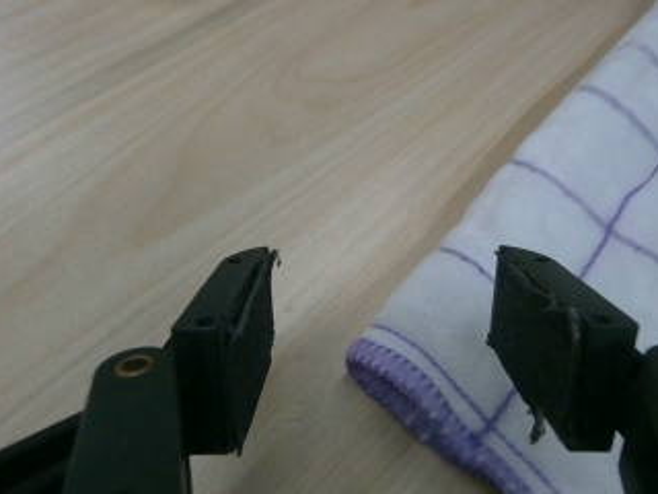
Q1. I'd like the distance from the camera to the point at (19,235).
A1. Somewhere near 5 inches.

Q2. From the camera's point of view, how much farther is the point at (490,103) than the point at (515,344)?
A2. 3 inches more distance.

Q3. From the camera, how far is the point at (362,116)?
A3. Its depth is about 7 inches.

